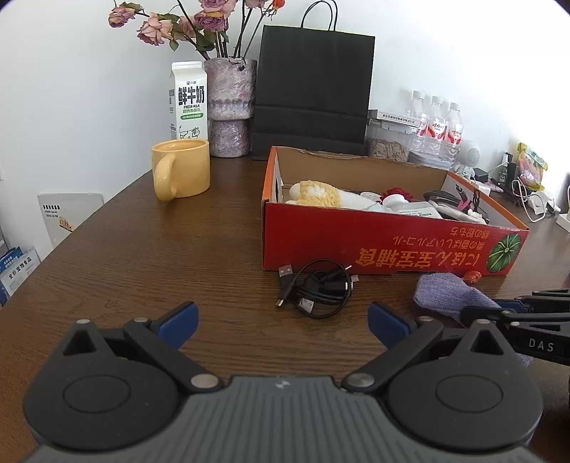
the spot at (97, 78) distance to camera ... 56.9 cm
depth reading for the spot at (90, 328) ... 7.2 cm
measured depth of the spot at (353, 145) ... 57.2 cm
